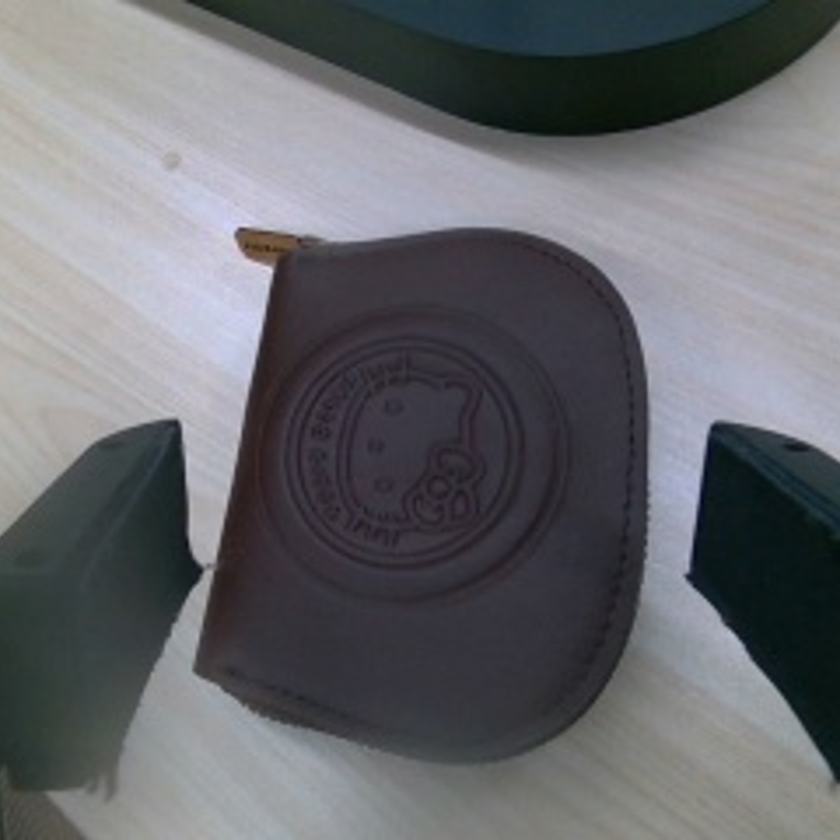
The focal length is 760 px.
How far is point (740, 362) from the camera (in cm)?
16.8
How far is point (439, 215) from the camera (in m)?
0.20
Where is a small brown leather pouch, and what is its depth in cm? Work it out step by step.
Position in the image: (428, 572)
Endpoints: (393, 752), (496, 233)
Size in the image = √((496 − 393)² + (752 − 233)²) = 529 px
Physical size ≈ 10.6 cm
Distance = focal length × physical size / size in the image = 760 × 10.6 / 529 = 15.2 cm
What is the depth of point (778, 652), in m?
0.08
